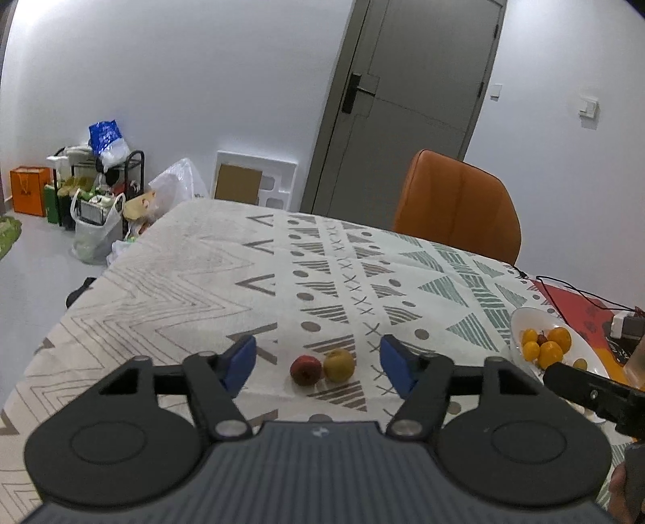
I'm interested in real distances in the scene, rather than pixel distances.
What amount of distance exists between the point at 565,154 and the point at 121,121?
2.273 metres

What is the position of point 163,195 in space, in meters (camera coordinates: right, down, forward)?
(-0.826, -0.389, 1.397)

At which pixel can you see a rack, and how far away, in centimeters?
[138,169], 147.7 centimeters

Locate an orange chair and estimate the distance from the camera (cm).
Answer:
(459, 205), 80.4 cm

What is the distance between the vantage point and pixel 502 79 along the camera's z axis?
1210 millimetres

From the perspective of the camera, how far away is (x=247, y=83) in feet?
4.378

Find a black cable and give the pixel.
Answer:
[569, 284]

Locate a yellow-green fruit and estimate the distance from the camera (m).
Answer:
(339, 364), 0.228 m

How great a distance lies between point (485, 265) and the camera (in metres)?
0.530

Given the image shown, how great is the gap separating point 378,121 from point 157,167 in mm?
1302

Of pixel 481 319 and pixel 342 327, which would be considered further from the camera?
pixel 481 319

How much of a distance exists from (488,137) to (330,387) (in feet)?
5.550

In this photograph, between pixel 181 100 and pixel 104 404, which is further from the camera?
pixel 181 100

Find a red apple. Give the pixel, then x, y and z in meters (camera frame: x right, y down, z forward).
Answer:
[305,370], at (-0.011, 0.077, 0.219)

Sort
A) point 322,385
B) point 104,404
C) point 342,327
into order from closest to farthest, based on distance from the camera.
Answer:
1. point 104,404
2. point 322,385
3. point 342,327

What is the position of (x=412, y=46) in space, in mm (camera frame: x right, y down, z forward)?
(506, -1226, 1251)

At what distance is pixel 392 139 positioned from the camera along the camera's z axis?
1549mm

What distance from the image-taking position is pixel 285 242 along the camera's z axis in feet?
1.326

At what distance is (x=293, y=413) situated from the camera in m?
0.200

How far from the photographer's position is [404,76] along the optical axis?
1353 mm

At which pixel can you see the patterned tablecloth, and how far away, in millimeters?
(193, 282), 290 millimeters

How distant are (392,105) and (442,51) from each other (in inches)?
18.86

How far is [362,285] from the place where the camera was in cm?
36.1
